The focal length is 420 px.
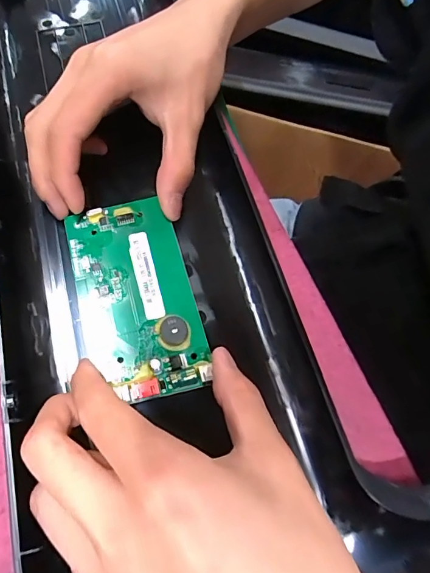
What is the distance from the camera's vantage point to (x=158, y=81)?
208 mm

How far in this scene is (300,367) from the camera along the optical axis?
0.24 m

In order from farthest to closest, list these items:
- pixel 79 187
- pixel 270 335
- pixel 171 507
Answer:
pixel 270 335 > pixel 79 187 > pixel 171 507

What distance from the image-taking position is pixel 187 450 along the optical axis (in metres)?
0.15

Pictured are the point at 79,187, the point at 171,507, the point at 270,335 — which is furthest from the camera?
the point at 270,335

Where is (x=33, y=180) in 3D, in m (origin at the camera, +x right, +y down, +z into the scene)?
(-0.102, -0.060, 0.216)

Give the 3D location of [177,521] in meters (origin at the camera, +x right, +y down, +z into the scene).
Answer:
(-0.013, 0.069, 0.137)

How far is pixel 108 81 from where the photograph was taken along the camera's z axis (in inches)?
7.53

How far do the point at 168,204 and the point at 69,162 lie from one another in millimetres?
59

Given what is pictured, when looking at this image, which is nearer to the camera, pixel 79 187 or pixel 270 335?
pixel 79 187

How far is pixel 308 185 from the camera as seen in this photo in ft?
2.20

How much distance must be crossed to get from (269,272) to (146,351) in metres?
0.08

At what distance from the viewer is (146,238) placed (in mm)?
233

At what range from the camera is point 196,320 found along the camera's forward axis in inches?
8.93

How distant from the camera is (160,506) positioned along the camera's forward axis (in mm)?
137

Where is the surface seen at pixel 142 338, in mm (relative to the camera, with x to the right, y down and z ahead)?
(-39, 25, 217)

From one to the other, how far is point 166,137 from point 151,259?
0.07 m

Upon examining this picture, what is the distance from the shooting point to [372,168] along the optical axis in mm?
644

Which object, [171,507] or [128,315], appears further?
[128,315]

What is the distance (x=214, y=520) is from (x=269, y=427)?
5.3 centimetres

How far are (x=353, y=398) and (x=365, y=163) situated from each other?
486 mm

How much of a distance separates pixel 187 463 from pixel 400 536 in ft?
0.41
